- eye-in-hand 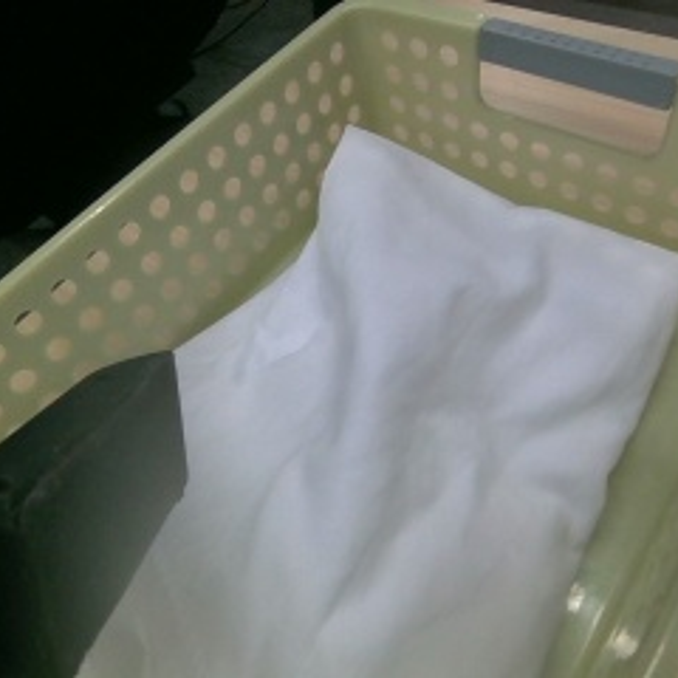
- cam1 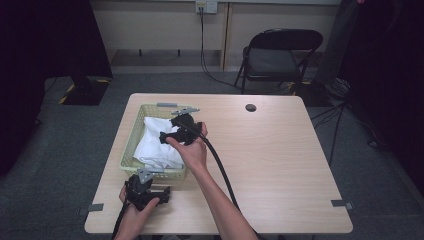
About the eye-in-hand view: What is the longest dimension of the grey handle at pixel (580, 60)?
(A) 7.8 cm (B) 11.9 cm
A
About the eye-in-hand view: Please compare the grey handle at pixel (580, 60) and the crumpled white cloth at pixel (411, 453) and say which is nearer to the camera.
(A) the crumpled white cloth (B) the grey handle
A
